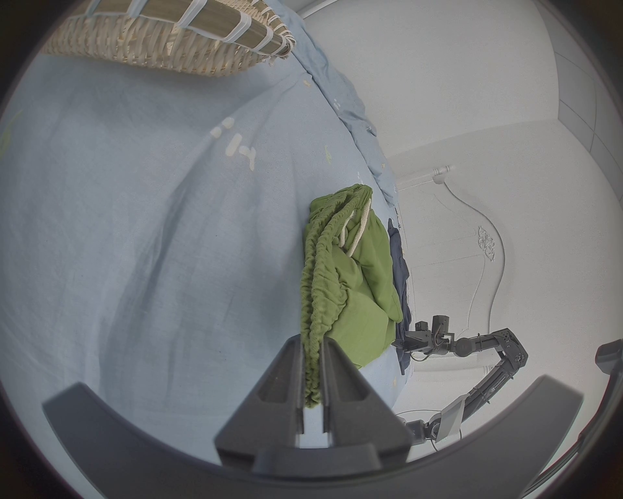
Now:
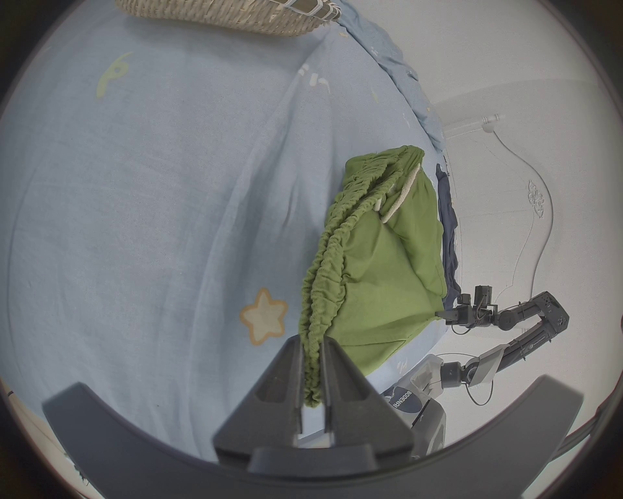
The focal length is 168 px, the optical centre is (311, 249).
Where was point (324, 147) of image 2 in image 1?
[234, 253]
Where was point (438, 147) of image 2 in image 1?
[390, 201]
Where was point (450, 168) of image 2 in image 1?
[401, 220]
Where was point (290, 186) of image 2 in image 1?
[168, 339]
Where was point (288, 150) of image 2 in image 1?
[165, 277]
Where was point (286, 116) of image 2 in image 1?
[169, 212]
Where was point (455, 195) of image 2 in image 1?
[406, 246]
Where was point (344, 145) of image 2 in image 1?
[270, 239]
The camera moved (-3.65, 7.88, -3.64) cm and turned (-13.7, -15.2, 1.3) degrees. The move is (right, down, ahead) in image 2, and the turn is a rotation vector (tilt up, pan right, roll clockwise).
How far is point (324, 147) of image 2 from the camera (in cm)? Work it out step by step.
Same point in image 1: (234, 253)
Lens distortion: too large to triangulate
Depth by eye ≈ 15.5 cm
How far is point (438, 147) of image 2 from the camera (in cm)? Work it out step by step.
Same point in image 1: (390, 201)
Lens distortion: too large to triangulate
Depth by eye ≈ 66.3 cm
